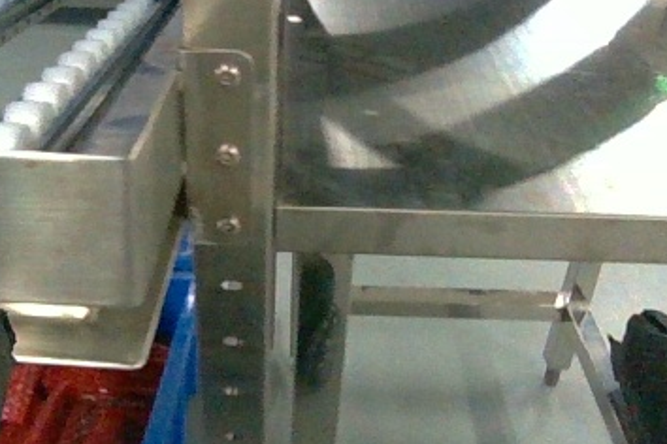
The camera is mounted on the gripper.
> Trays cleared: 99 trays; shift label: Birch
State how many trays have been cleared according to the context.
99 trays
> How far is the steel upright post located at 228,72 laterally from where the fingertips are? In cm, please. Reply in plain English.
Best guess: 2.0 cm left.
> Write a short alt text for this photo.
A stainless steel table stands beside a conveyor with white rollers, with red and blue items below.
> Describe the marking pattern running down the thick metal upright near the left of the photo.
a vertical row of bolts and slots
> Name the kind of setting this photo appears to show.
an industrial work area
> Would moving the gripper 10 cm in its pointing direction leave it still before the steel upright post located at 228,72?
Yes
